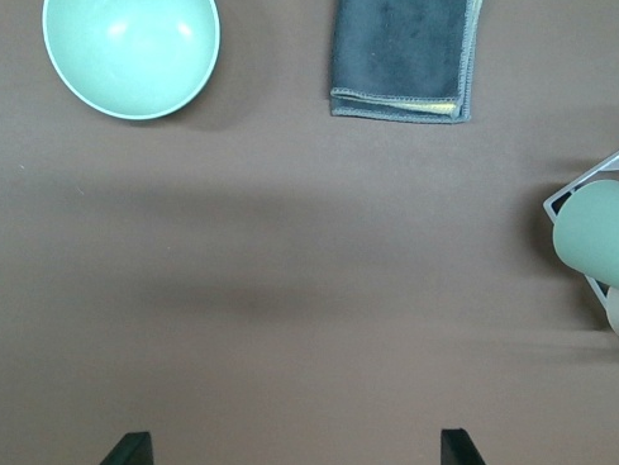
**Estimate, in the real 3D scene, the distance from the spot at (584, 36) to the spot at (163, 281). In m, please. Roughly is fine. Answer in JSON.**
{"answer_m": 0.44}

**Estimate, in the real 3D scene, the distance from the spot at (110, 360) to the spot at (290, 152). In m, please. Roughly is fine. Answer in JSON.**
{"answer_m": 0.27}

**Estimate, in the real 3D scene, the distance from the spot at (356, 207) to the spot at (439, 118). In m, please. Roughly is fine. Answer in JSON.**
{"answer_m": 0.11}

**quick q: the spot at (439, 118) under 0.27 metres from the cam? Answer in JSON.**
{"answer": false}

**At what distance from the camera does the spot at (163, 281) appear (m)? Roughly is fine. Answer in JSON.**
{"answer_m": 0.47}

